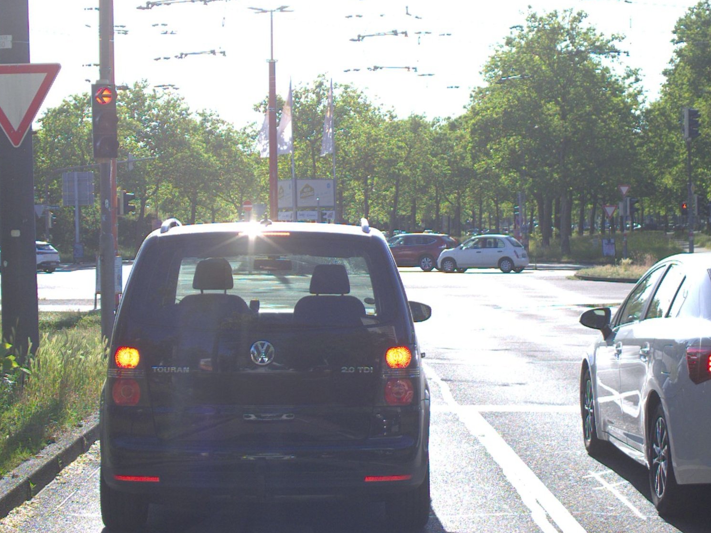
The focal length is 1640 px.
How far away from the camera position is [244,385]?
8.00 meters

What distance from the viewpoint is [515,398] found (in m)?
16.1

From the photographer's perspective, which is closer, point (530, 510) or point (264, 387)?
point (264, 387)

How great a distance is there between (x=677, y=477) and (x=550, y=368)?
36.0 feet

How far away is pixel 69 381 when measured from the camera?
14.0 m

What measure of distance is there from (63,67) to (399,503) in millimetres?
7251

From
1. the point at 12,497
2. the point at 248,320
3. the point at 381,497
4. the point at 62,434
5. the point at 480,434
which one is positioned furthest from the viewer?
the point at 480,434

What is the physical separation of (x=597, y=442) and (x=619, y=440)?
0.63 meters

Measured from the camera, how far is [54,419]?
40.6 feet

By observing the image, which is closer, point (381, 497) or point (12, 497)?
point (381, 497)

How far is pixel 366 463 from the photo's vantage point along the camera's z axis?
793 centimetres

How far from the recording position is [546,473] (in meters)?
11.0

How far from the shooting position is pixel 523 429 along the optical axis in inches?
529

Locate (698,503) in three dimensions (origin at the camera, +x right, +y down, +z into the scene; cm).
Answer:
(177, 122, 853)

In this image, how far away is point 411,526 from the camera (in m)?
8.46

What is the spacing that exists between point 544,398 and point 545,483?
565 centimetres

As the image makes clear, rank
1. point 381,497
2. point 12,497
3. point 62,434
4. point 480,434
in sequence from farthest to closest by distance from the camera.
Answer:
point 480,434
point 62,434
point 12,497
point 381,497

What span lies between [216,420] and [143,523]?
2.59ft

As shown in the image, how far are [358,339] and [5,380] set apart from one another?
17.4 feet

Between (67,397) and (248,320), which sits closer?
(248,320)

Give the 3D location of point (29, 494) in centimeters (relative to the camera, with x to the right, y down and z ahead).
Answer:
(-185, 129, 928)

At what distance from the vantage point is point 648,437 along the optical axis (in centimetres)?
1029

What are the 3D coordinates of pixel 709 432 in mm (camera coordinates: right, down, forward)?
(1819, 847, 8476)
